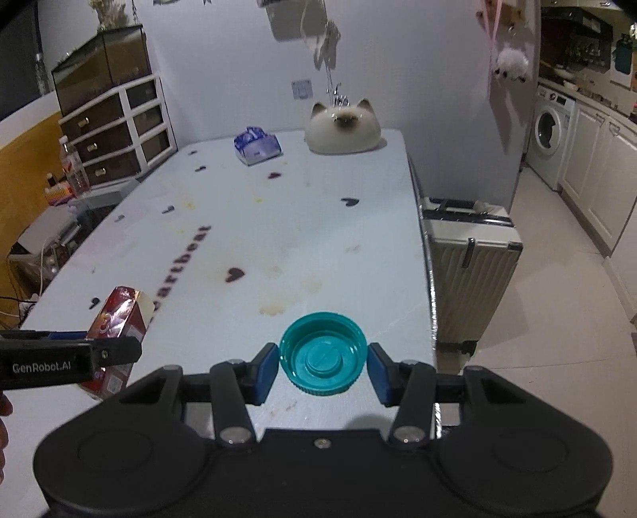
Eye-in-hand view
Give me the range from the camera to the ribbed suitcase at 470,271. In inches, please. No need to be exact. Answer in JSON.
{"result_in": 30}
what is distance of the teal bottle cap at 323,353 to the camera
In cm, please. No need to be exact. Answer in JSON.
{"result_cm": 14}
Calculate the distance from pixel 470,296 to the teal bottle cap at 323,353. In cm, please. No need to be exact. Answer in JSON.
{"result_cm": 83}
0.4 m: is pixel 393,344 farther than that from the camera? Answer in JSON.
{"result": false}
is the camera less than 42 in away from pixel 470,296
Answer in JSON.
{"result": true}
